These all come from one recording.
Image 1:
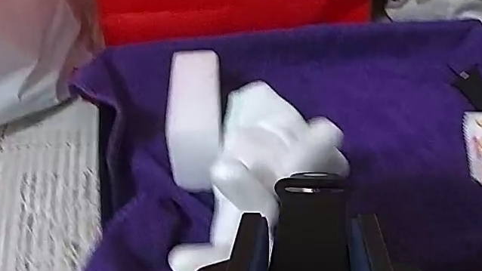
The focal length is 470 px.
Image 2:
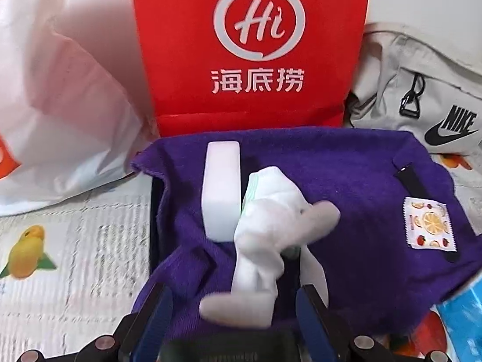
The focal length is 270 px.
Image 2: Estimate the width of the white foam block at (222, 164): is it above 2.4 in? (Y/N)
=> N
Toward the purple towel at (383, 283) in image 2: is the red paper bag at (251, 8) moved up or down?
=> Down
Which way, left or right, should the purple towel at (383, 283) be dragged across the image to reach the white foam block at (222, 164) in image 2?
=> Left
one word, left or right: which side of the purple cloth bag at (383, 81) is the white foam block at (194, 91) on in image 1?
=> Left
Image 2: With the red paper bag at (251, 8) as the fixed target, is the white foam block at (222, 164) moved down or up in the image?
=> Up
